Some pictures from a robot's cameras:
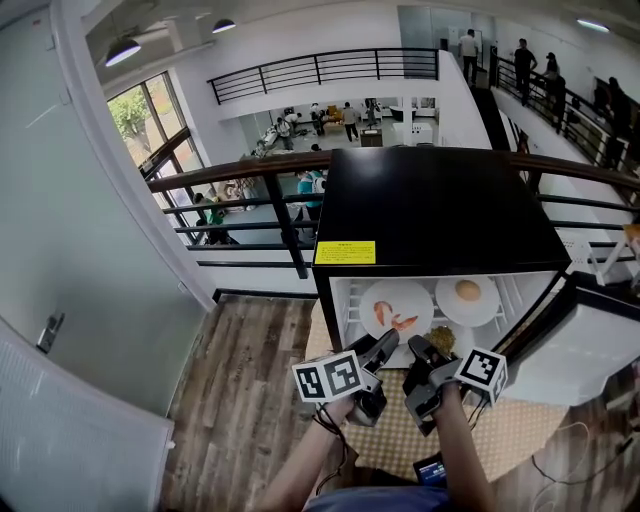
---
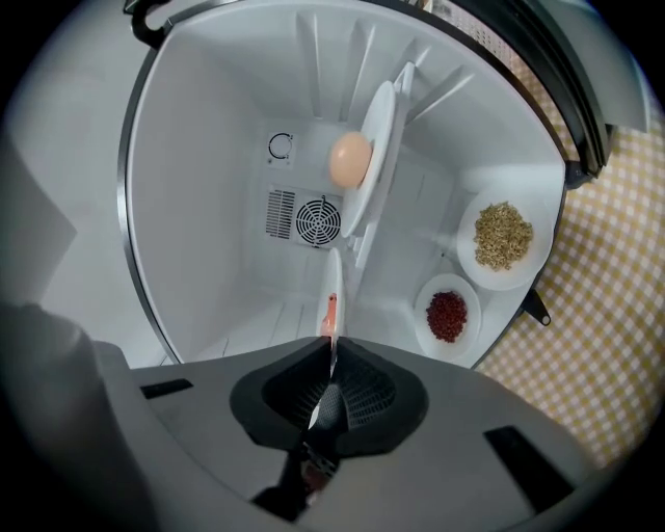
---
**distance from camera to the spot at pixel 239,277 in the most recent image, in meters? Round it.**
0.27 m

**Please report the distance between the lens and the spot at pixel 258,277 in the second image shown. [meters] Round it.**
0.32 m

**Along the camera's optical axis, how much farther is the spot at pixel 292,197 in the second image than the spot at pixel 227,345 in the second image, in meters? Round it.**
0.07 m

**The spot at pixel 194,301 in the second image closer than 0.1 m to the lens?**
no

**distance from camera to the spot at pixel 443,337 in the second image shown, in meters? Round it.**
0.22 m

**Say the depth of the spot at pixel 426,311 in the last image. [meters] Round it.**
0.28 m

